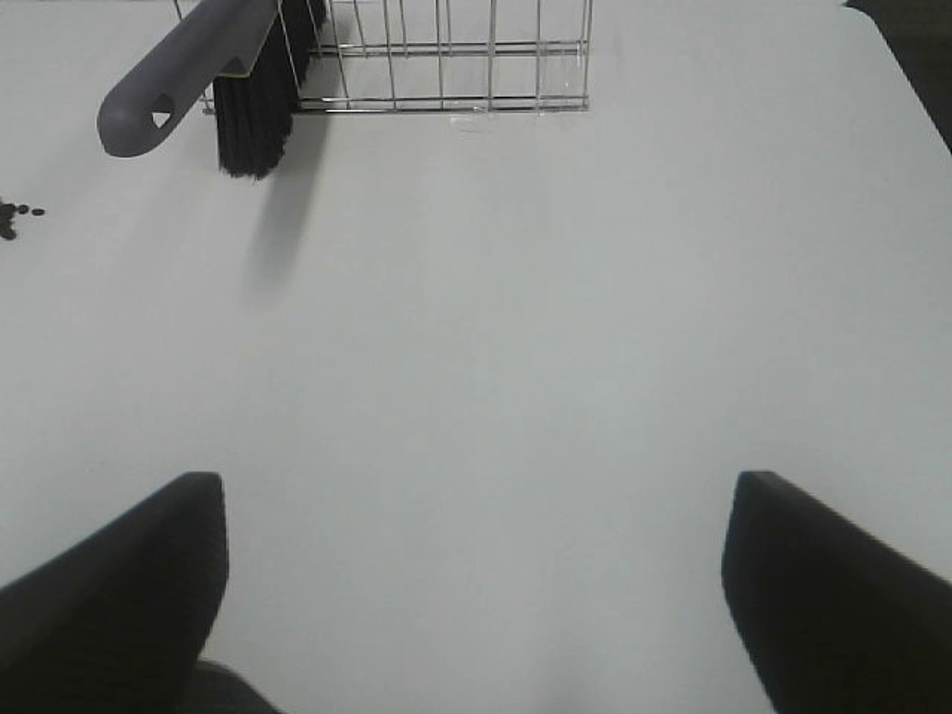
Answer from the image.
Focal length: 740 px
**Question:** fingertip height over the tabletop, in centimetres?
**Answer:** I'd estimate 23.2 centimeters.

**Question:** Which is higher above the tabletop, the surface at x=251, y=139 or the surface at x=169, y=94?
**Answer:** It's the surface at x=169, y=94.

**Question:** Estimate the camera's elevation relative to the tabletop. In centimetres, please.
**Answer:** It's 34.6 centimeters up.

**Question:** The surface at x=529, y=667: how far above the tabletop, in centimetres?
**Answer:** It's 0.0 centimeters up.

